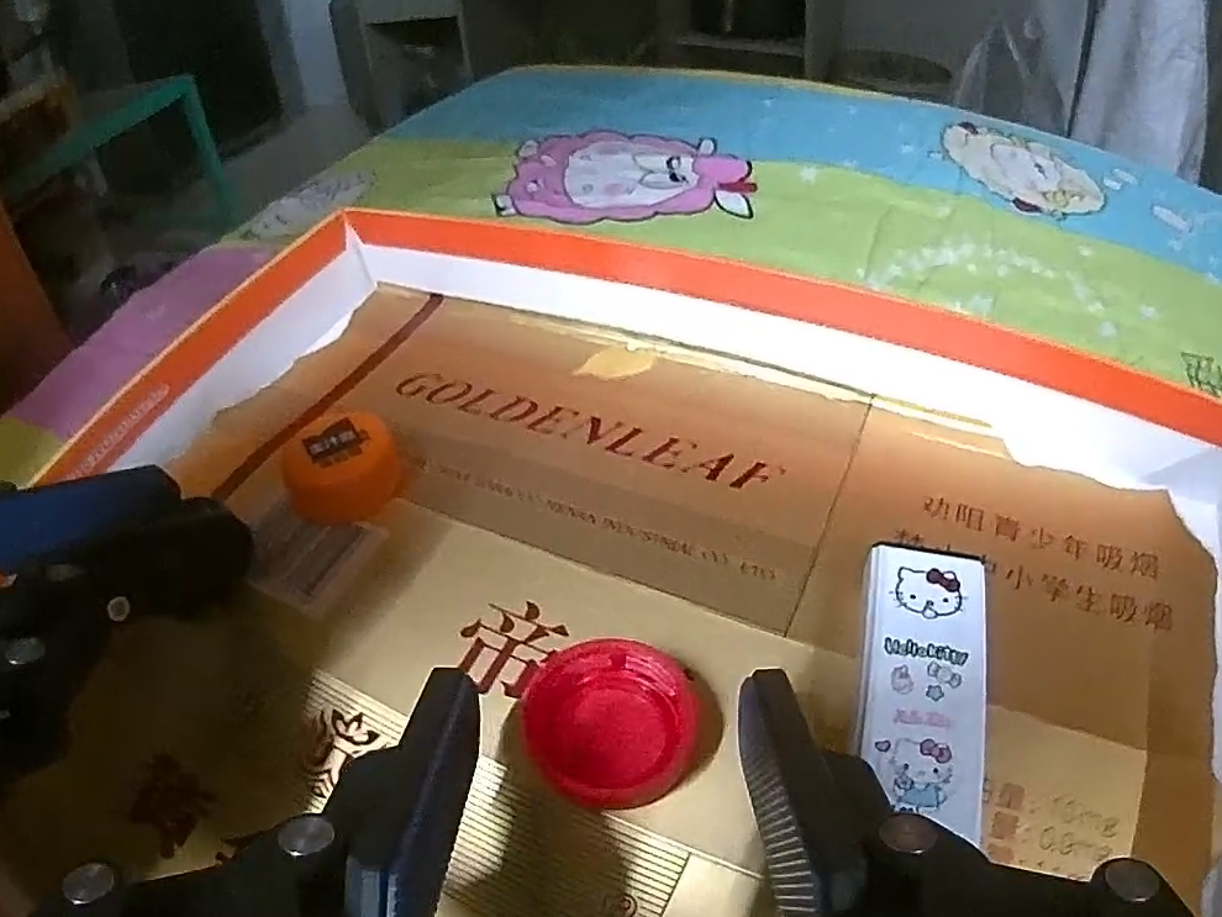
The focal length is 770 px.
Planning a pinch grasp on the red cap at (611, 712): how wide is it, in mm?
31 mm
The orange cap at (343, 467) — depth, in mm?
175 mm
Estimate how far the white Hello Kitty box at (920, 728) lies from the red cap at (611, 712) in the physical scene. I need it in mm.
55 mm
